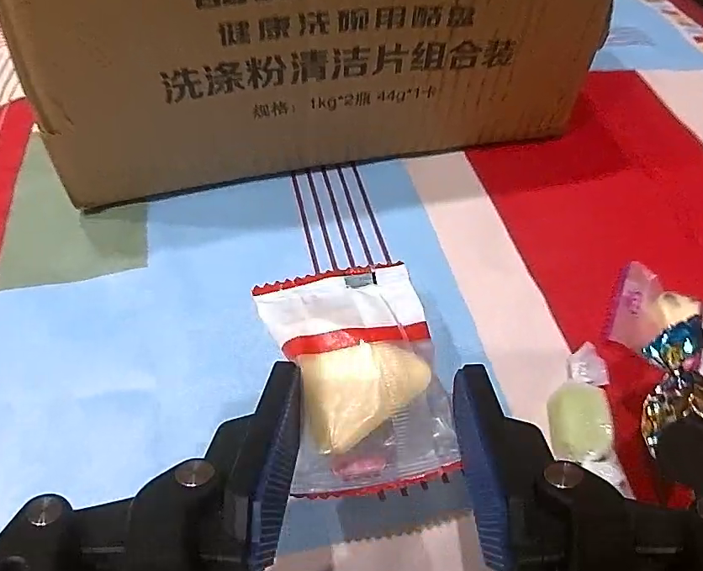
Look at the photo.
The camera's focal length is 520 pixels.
Distance of the surface at (484, 152) from the lens, in millimetres? Digits only. 230
What is the depth value of the surface at (140, 129), in millimetres? Digits only. 172
The surface at (297, 535) or the surface at (489, 75), farther from camera? surface at (489, 75)
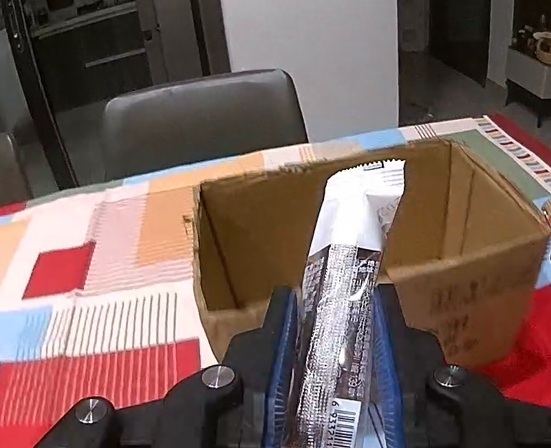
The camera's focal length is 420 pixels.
Distance of the surface at (399, 261) from the lens, in millimetres? Digits only. 421
What is the depth value of the surface at (404, 30), in millimetres? Digits only. 3215
The surface at (283, 205) or the surface at (216, 11), farther from camera? surface at (216, 11)
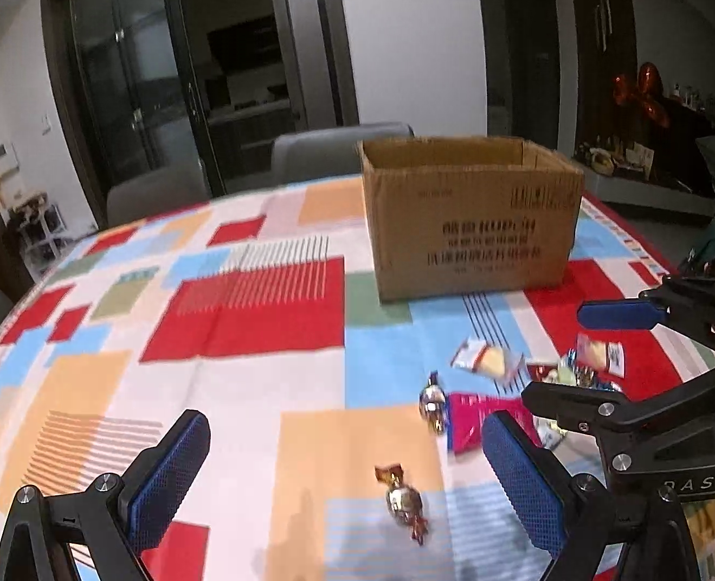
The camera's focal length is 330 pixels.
Distance of the surface at (235, 152) from the lens, in millimetres? Digits only. 3206
What is the depth value of the surface at (288, 120), in millimetres? Digits only. 3051
The surface at (330, 158) or the surface at (444, 556), farther from camera? surface at (330, 158)
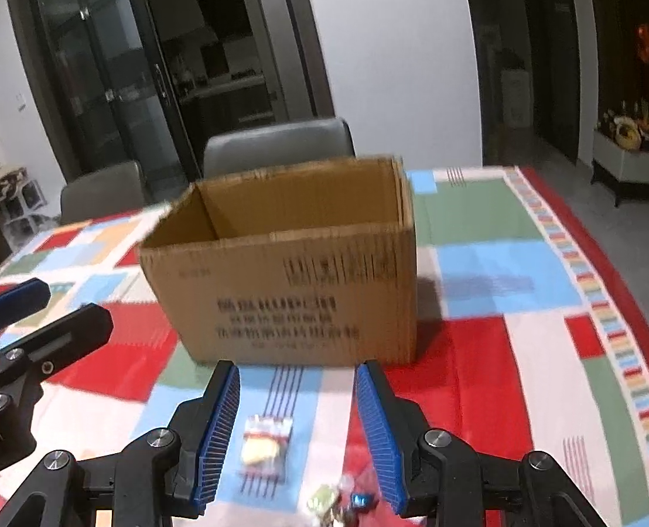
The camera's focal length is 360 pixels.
Distance of the surface at (126, 390) from the lens, in millimetres? Digits only. 350
What is the depth value of the surface at (140, 393), in millimetres? Digits only. 344
The surface at (151, 344) or the surface at (193, 353), farther from camera? surface at (151, 344)
